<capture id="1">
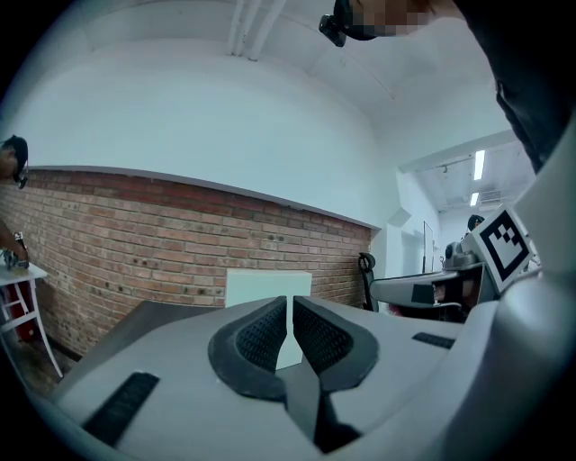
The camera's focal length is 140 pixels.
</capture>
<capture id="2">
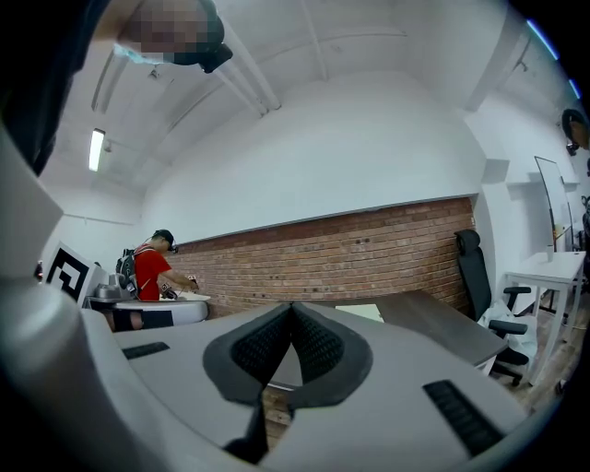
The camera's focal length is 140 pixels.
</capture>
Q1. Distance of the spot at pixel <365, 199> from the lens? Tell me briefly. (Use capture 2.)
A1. 36 in from the camera.

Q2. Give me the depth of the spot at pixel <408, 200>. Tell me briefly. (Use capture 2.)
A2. Depth: 32 in.

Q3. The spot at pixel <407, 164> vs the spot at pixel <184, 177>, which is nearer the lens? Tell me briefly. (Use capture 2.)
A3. Pretty sure it's the spot at pixel <407, 164>.

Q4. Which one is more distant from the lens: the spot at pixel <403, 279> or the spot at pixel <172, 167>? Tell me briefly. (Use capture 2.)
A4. My answer is the spot at pixel <172, 167>.

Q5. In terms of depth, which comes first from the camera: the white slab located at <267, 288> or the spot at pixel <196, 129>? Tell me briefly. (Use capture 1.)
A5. The white slab located at <267, 288> sits closer.

